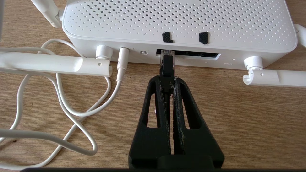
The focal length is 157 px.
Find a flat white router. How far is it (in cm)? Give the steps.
Pixel: (177, 24)
Endpoints: (66, 34), (296, 34)
Apparent size = 296 - 66 = 230 px
Real size ~ 19.1 cm
Depth = focal length * real size / apparent size = 157 * 19.1 / 230 = 13.0 cm
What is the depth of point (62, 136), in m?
0.128
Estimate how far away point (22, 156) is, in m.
0.122
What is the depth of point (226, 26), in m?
0.131
